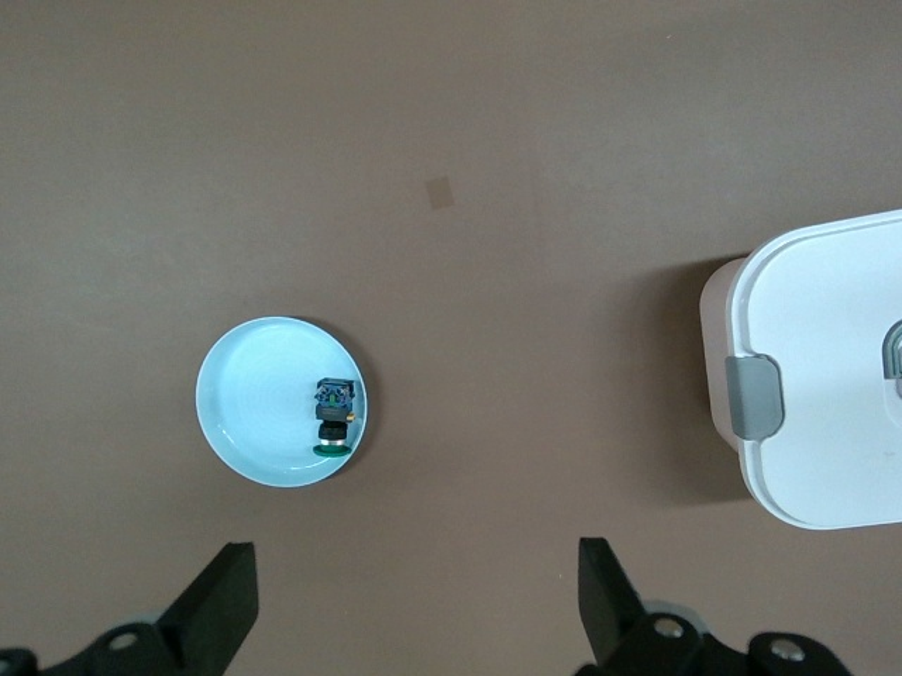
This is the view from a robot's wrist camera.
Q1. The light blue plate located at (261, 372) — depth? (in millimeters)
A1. around 589 millimeters

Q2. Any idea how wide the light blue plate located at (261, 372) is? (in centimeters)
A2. around 18.3 centimeters

